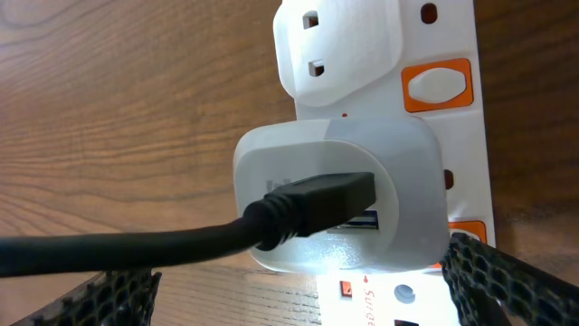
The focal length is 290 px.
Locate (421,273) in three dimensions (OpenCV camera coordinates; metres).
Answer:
(0.048, 0.040, 0.105)

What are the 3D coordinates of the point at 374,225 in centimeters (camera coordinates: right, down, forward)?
(2.3, 1.7, 7.7)

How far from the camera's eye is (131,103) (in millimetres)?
213

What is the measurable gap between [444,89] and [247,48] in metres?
0.10

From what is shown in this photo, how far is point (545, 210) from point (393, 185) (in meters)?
0.07

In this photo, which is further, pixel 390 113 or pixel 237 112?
pixel 237 112

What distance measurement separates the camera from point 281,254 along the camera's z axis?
0.304 feet

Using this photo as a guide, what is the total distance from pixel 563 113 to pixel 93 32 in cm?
29.0

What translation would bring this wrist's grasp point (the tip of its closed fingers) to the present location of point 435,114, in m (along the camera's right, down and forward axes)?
(0.050, -0.051, 0.003)

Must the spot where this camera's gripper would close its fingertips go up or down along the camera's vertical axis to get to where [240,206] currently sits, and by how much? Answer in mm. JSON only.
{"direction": "up", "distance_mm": 19}

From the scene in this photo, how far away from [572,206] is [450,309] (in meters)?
0.06

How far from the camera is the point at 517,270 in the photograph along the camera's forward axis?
0.07 metres

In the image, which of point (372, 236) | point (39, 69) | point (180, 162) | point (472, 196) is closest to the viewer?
point (372, 236)

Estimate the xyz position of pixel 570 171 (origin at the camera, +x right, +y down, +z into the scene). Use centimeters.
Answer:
(9.9, 0.4, 10.1)

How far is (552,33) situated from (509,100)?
0.96 inches

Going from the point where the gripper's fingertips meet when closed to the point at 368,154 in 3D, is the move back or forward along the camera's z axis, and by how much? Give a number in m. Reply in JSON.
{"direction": "back", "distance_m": 0.019}

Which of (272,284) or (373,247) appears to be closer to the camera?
(373,247)

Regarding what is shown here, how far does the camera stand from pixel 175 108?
0.19 m

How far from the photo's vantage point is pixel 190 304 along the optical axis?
206 mm

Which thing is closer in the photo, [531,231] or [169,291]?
[531,231]

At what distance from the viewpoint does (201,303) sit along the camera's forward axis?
20.0cm

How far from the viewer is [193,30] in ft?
0.58

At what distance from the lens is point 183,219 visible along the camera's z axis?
0.654 feet

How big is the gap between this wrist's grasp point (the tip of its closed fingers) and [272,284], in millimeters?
82

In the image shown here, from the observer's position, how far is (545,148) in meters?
0.10

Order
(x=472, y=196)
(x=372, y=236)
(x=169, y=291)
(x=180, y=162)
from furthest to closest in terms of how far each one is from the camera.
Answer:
(x=169, y=291), (x=180, y=162), (x=472, y=196), (x=372, y=236)

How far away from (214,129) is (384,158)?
12.4 centimetres
